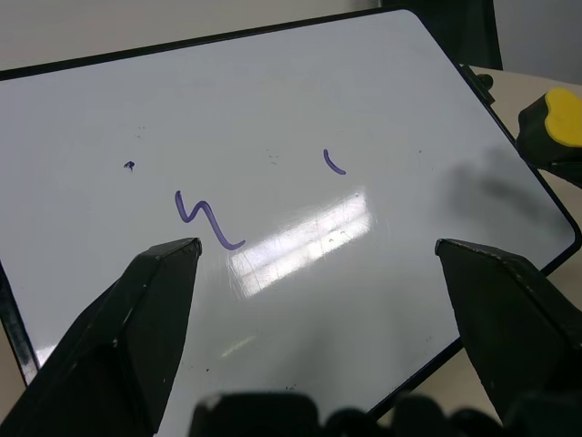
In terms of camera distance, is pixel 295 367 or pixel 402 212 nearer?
pixel 295 367

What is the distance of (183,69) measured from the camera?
0.596ft

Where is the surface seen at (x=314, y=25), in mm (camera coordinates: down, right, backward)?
(-122, 14, -220)

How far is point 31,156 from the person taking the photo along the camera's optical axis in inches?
5.72

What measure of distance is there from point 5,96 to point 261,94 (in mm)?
115

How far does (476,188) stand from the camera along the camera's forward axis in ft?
0.67

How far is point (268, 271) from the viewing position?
156 mm

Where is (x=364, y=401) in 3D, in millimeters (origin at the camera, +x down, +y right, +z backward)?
(75, 30, -146)

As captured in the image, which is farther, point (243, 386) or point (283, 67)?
point (283, 67)

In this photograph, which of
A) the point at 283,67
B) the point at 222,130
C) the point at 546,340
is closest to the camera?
the point at 546,340

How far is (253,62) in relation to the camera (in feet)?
0.65

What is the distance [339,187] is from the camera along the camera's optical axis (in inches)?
7.16

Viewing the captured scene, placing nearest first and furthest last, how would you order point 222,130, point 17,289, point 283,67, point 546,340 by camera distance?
point 546,340 < point 17,289 < point 222,130 < point 283,67

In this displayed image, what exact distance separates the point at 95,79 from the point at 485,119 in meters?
0.23

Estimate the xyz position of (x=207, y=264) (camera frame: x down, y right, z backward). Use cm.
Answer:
(1.8, -3.5, -15.0)

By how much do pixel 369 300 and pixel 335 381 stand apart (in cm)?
3.9

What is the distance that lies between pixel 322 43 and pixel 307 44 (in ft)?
0.03

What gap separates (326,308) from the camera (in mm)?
157

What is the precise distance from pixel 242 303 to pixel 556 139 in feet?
0.51

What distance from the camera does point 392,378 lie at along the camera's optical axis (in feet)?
0.50

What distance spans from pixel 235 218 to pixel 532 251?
166 millimetres

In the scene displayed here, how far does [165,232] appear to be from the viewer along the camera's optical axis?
15.0 cm

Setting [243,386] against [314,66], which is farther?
[314,66]
